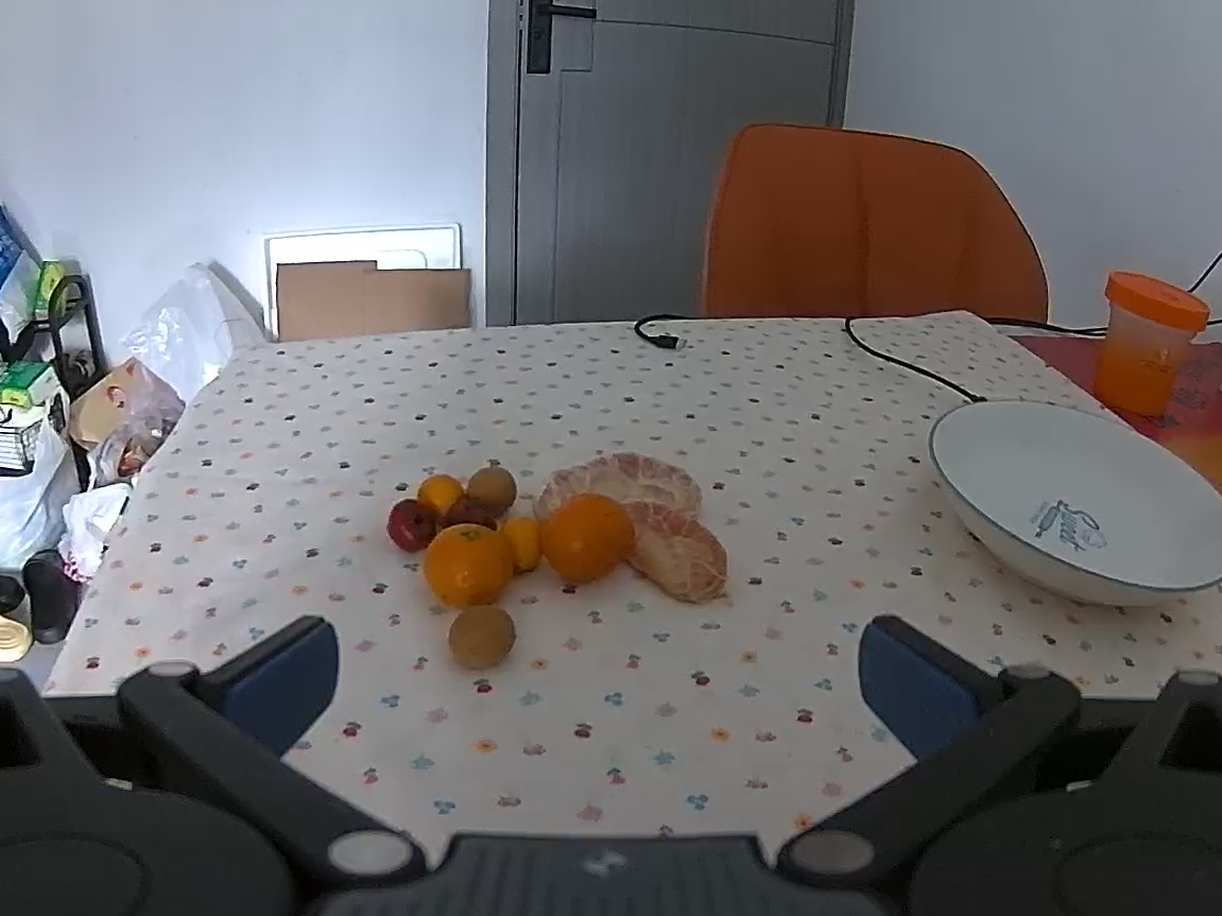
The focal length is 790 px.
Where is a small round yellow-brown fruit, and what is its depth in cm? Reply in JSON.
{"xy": [484, 634], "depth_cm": 31.0}
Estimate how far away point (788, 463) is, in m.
0.472
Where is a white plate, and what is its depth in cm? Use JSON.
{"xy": [1098, 514], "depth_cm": 42.1}
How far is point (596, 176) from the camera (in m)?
1.783
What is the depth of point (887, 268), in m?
0.933
